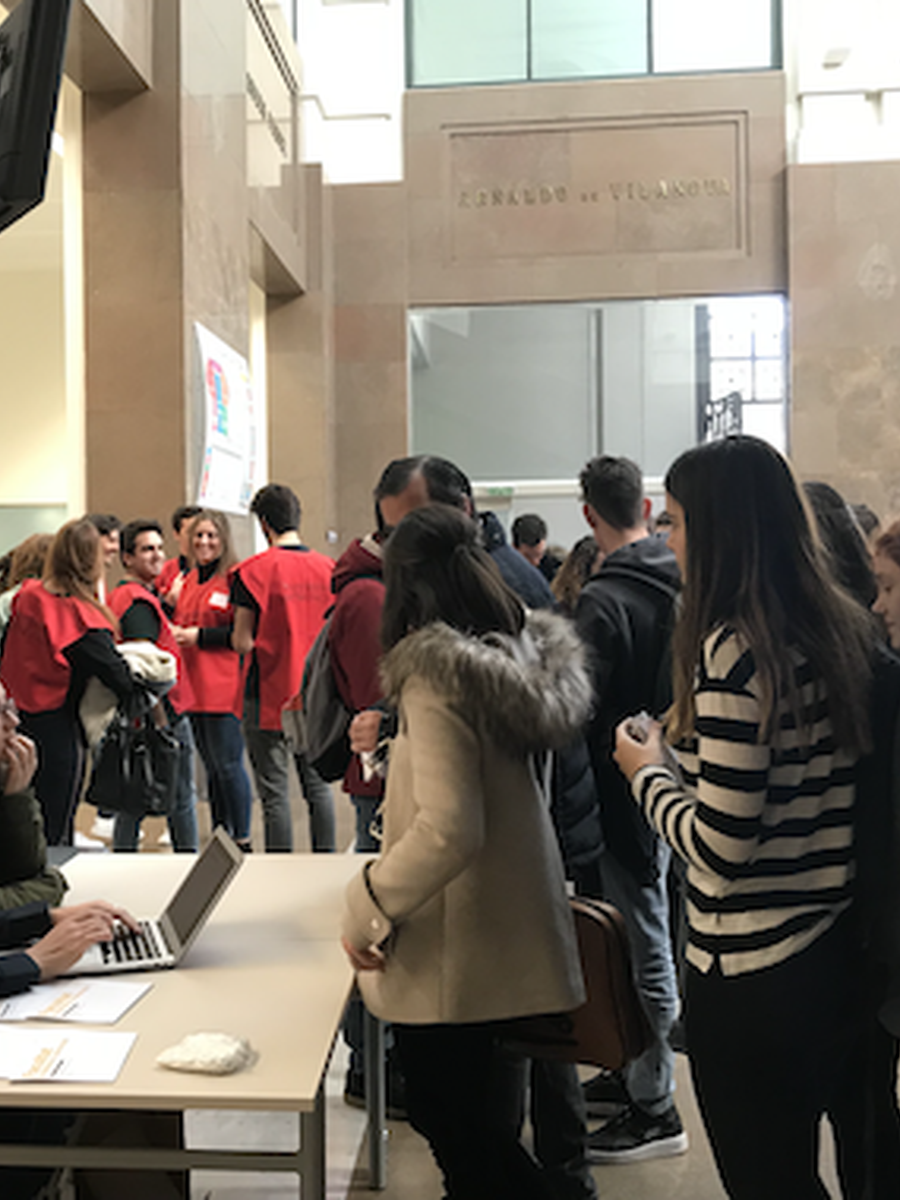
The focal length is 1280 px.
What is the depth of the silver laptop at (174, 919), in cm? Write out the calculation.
Endpoints: (72, 975), (227, 834)
Actual span: about 41.9 cm
Apparent span = sqrt((227 - 72)^2 + (975 - 834)^2) = 210 px
Distance = focal length * actual span / apparent span = 1280 * 41.9 / 210 = 255.4 cm
